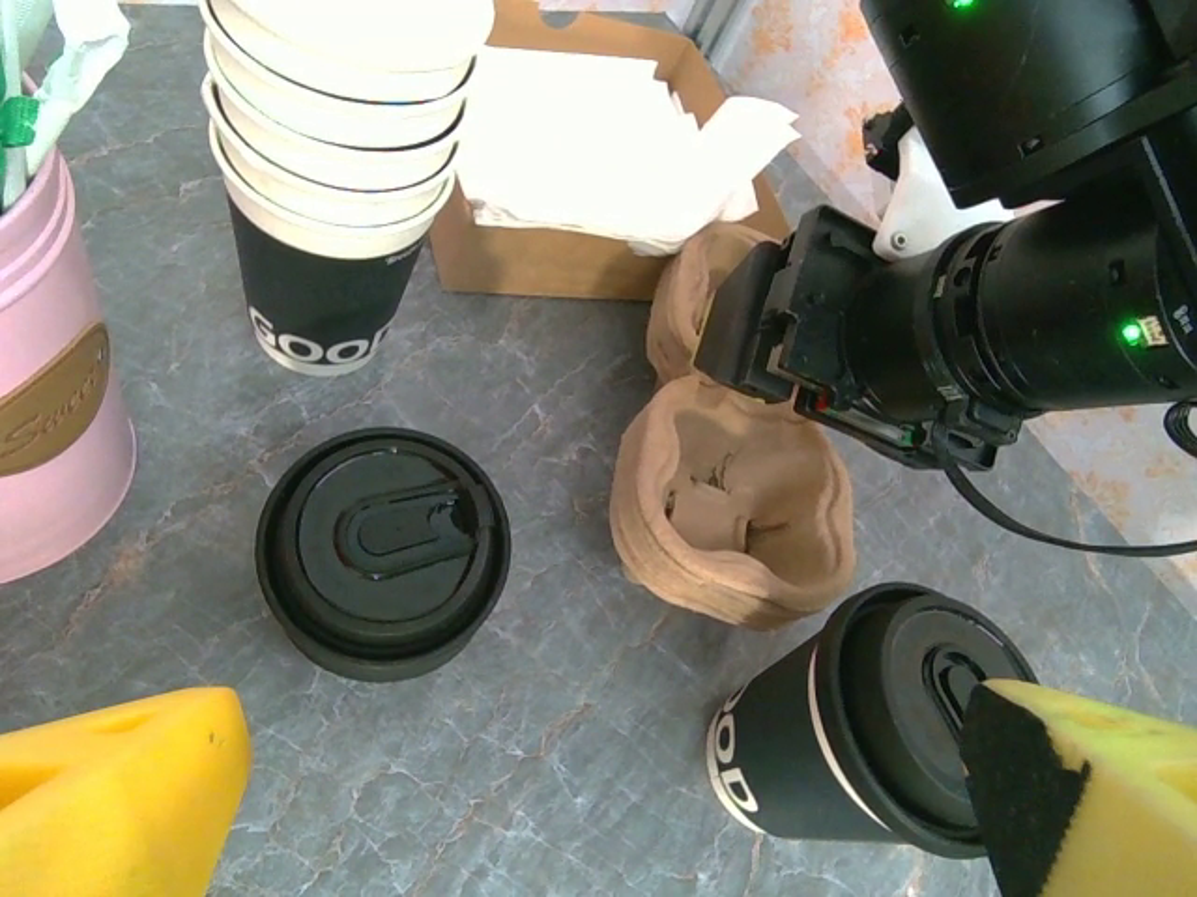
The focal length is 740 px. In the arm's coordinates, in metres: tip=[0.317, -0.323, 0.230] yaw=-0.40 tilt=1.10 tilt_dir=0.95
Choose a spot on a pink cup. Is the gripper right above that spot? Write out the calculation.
Pink cup: at (68, 447)
Going straight down, the gripper lands at: (363, 868)
Error right in the picture ≈ -0.120 m
Error up in the picture ≈ 0.108 m
Picture right, in the arm's axes = (cos(yaw), sin(yaw)) = (cos(-0.40), sin(-0.40)) = (0.921, -0.389)
Picture up, in the arm's axes = (-sin(yaw), cos(yaw)) = (0.389, 0.921)
Move = error right × picture right + error up × picture up = -0.120 × (0.921, -0.389) + 0.108 × (0.389, 0.921) = (-0.069, 0.146) m
New position = tip + move = (0.317, -0.323) + (-0.069, 0.146) = (0.248, -0.177) m
Length of the move = √((-0.069)² + 0.146²) = 0.161 m
Lined up (within 0.02 m)? 0.161 ≥ 0.02, so no
